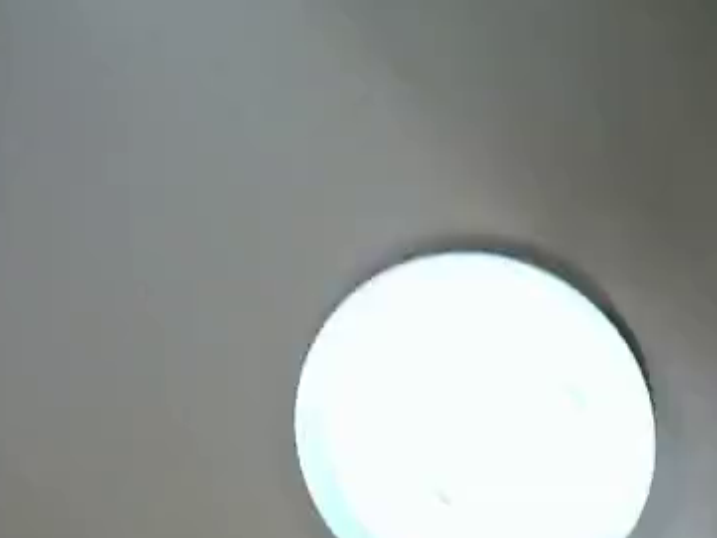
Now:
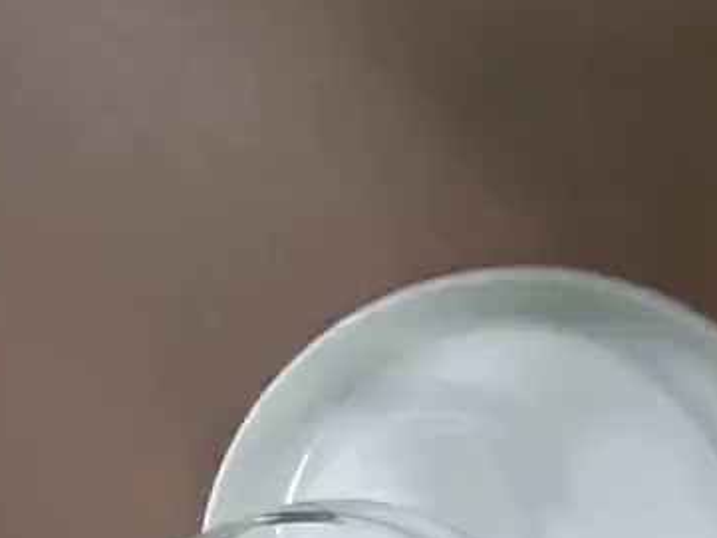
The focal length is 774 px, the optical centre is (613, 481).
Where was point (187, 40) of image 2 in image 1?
[269, 112]
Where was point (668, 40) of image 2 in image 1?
[546, 115]
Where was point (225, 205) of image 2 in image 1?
[295, 209]
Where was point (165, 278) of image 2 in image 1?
[262, 252]
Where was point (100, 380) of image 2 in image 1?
[226, 311]
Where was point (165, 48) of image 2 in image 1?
[257, 117]
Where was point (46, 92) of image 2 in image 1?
[189, 143]
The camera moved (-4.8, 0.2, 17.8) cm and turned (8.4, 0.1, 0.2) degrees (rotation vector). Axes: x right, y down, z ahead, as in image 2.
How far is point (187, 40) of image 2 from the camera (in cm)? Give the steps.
Same point in image 1: (269, 112)
Lens distortion: small
Corrected for the turn = (269, 112) rotated by (-8.4, -0.1, -0.2) degrees = (286, 244)
Parallax in y = 244 − 40 = 204 px
Pixels from centre = 244 − 481 = -237 px
Depth = (focal length × move down − pixels from centre × move ahead) ÷ parallax = (774 × 0.2 − (-237) × 17.8) ÷ 204 = (154.8 − (-4218.6)) ÷ 204 = 4373.4 ÷ 204 = 21.4 cm
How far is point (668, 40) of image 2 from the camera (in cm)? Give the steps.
Same point in image 1: (546, 115)
Lens distortion: small
Corrected for the turn = (546, 115) rotated by (-8.4, -0.1, -0.2) degrees = (547, 246)
Parallax in y = 246 − 40 = 206 px
Pixels from centre = 246 − 481 = -235 px
Depth = (focal length × move down − pixels from centre × move ahead) ÷ parallax = (774 × 0.2 − (-235) × 17.8) ÷ 206 = (154.8 − (-4183)) ÷ 206 = 4337.8 ÷ 206 = 21.1 cm
